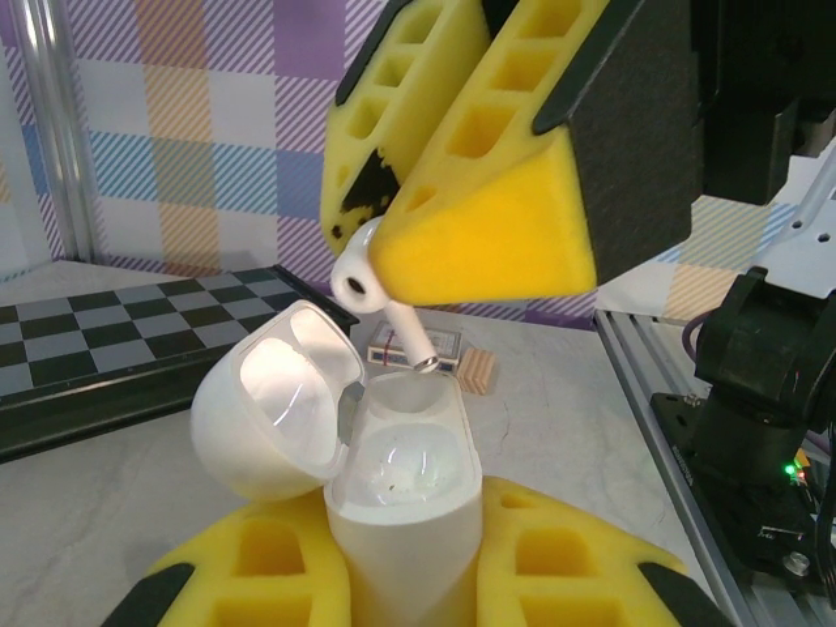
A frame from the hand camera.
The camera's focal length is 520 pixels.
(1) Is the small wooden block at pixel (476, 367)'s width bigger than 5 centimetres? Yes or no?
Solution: no
